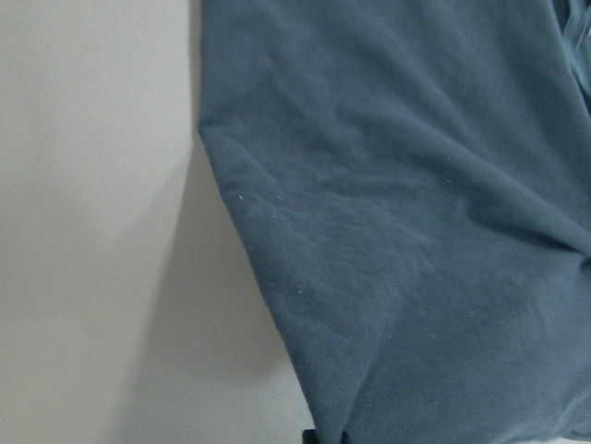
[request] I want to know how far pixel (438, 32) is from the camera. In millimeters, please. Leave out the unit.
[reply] 266
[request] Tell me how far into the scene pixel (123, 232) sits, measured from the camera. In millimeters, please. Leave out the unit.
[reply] 210
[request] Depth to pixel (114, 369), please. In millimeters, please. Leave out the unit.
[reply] 214
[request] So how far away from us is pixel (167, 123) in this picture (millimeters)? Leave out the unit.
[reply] 216
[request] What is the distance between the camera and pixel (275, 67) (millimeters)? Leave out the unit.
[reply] 230
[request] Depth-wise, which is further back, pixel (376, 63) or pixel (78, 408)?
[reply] pixel (376, 63)
